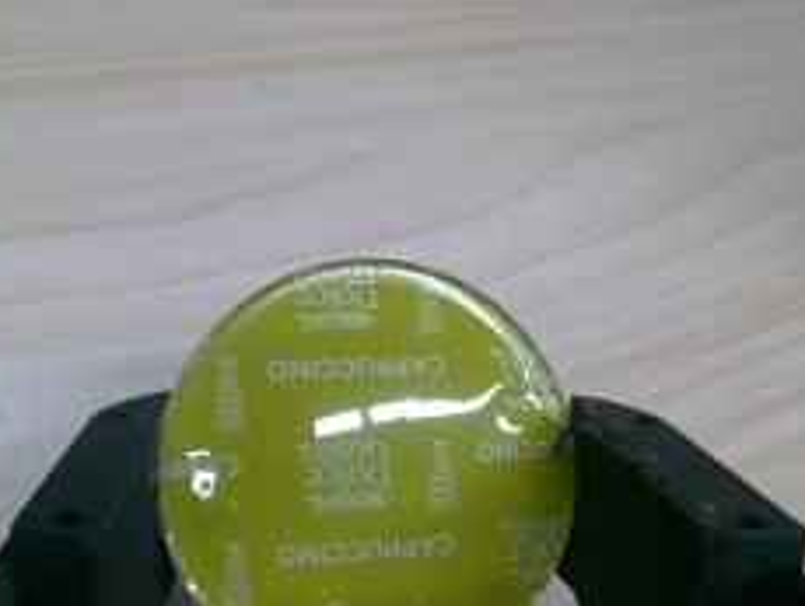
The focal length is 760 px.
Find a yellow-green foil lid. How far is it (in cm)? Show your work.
Pixel: (365, 467)
Edge pixels: (162, 474), (572, 474)
Size in pixels = 572 - 162 = 410 px
True size ≈ 4.6 cm
Distance from the camera = focal length * true size / size in pixels = 760 * 4.6 / 410 = 8.5 cm
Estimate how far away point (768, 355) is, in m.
0.16
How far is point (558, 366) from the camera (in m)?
0.15
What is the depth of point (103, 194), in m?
0.15
